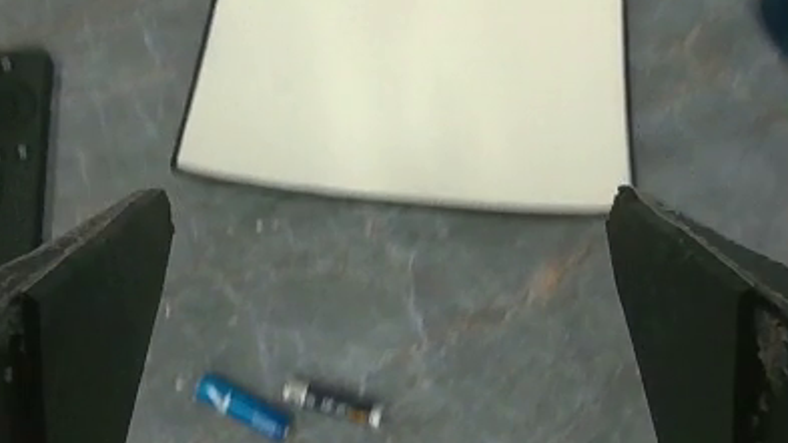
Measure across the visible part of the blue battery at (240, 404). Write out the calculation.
Actual span ≈ 4.2 cm
Edges: (198, 382), (287, 430)
Span in pixels = √((287 - 198)² + (430 - 382)²) = 101 px
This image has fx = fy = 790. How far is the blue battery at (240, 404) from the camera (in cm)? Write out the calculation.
Distance = focal length × actual span / span in pixels = 790 × 4.2 / 101 = 32.9 cm
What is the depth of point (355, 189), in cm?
36.3
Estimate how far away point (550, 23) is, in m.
0.406
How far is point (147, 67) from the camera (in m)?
0.408
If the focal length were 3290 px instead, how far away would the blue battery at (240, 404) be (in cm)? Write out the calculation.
Distance = focal length × actual span / span in pixels = 3290 × 4.2 / 101 = 136.8 cm
